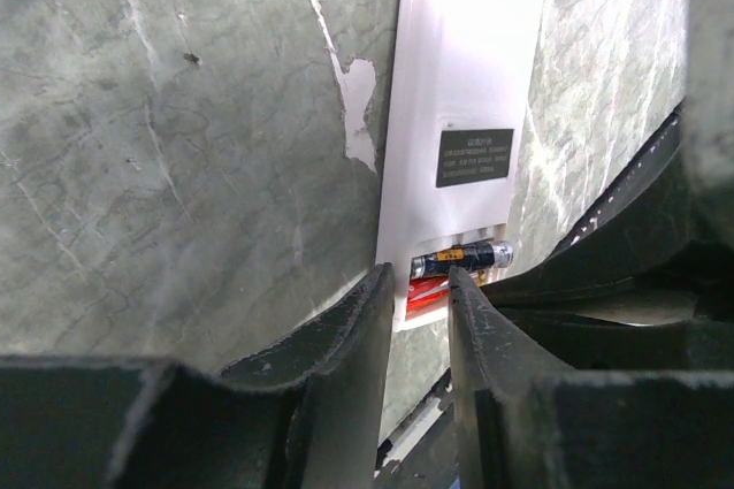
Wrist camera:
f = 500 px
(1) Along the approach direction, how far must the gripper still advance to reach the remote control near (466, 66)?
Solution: 4.9 cm
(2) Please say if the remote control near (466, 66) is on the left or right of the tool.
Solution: Right
